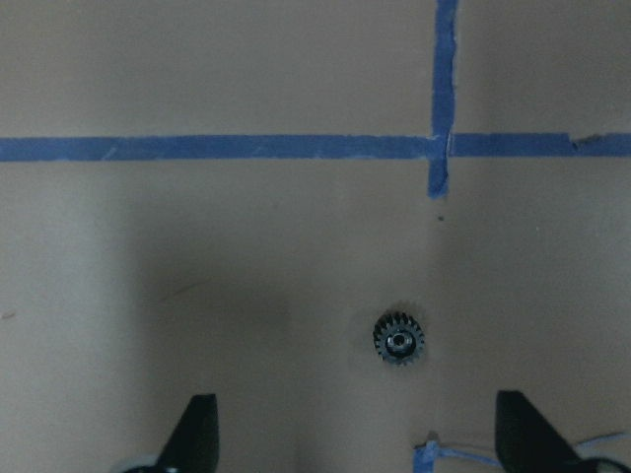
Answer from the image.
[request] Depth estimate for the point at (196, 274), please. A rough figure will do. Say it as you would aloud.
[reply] Eight inches
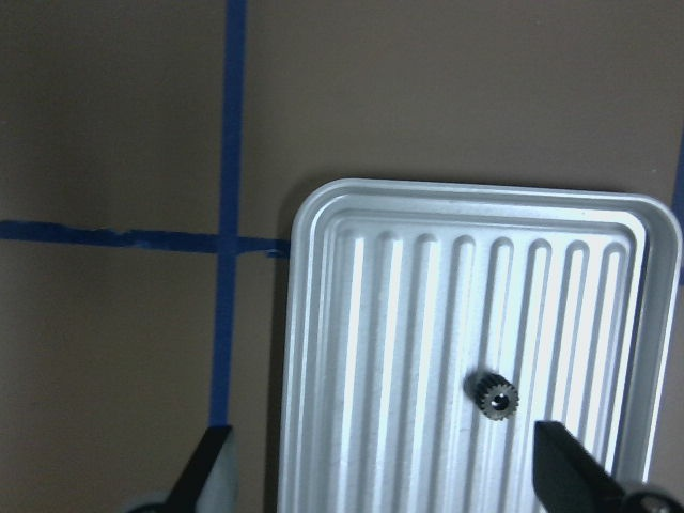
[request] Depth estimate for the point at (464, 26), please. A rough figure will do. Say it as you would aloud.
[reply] Ten inches
